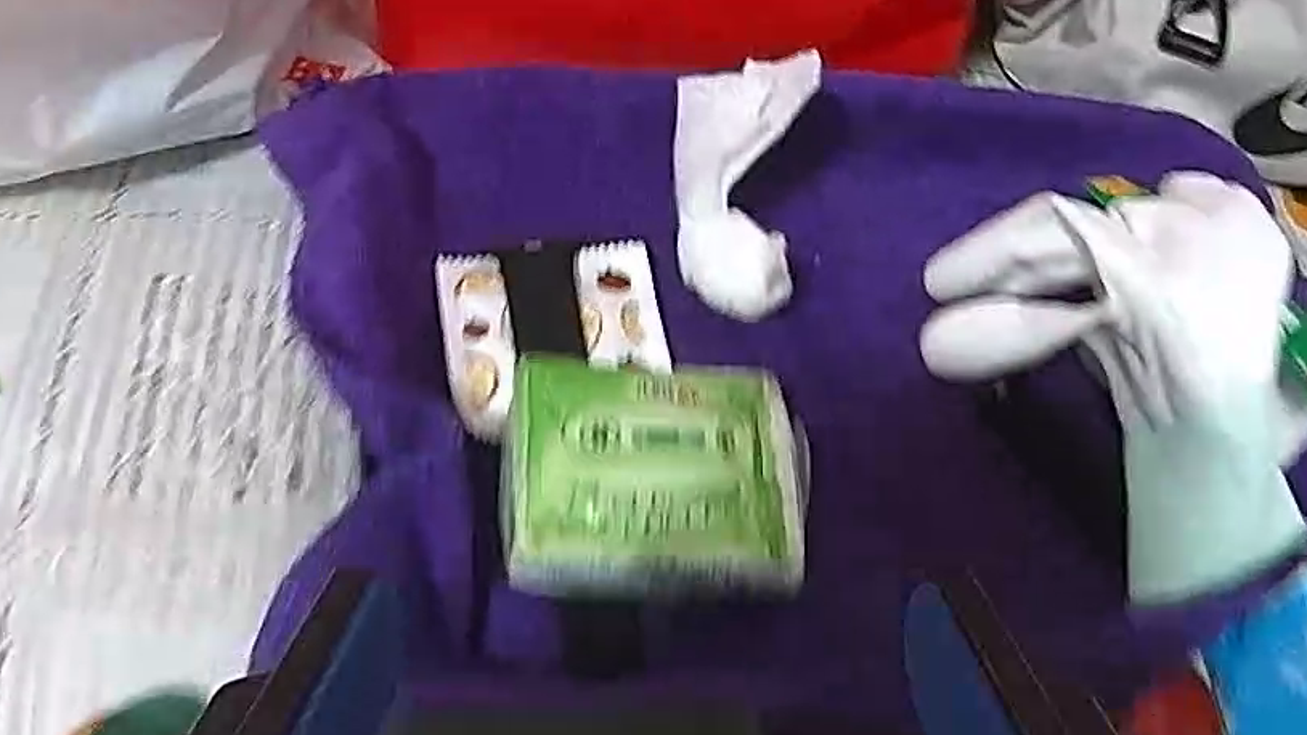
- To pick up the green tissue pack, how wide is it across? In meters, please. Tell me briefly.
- Looks like 0.075 meters.
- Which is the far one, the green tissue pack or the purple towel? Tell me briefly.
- The purple towel.
